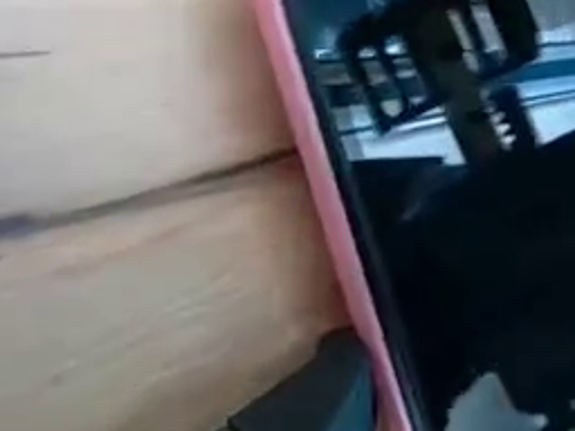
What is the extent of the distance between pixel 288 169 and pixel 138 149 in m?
0.02

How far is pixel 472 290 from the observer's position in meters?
0.10

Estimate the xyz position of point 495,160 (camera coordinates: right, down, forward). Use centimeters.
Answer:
(3.1, -0.8, 10.5)

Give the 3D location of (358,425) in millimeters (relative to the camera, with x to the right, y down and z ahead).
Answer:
(9, 26, 88)

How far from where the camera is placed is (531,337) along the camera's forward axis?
0.354ft

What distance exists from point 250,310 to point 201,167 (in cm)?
2.0

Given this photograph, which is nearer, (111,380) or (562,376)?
(111,380)

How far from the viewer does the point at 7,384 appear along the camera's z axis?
0.281ft

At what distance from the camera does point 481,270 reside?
4.11 inches

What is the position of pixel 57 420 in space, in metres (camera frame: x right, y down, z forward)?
(-0.025, 0.023, 0.087)

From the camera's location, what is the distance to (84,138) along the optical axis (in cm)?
9.0

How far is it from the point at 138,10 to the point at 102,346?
4.0cm

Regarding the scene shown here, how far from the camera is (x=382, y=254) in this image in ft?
0.32

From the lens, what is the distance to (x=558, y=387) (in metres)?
0.11

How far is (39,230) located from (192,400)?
0.090 feet

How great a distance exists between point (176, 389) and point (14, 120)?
36mm

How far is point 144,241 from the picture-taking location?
0.09 m

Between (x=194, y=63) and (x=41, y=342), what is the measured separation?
3.8 centimetres

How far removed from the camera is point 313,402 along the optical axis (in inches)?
3.14
